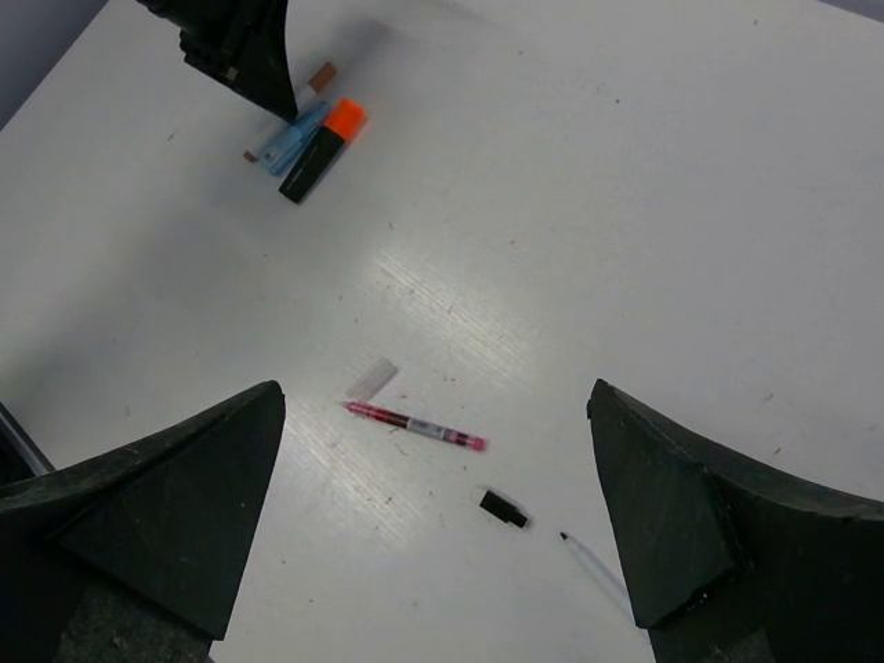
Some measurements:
With only rightward moves allowed in the camera's view, which of the white pen seen at (590, 562) or the red pen seen at (366, 410) should be moved to close the gap between them?
a) the white pen b) the red pen
-> b) the red pen
Of the white pen seen at (590, 562) and the red pen seen at (366, 410), how many sit further right in the photo than the red pen seen at (366, 410): none or one?
a) none b) one
-> b) one
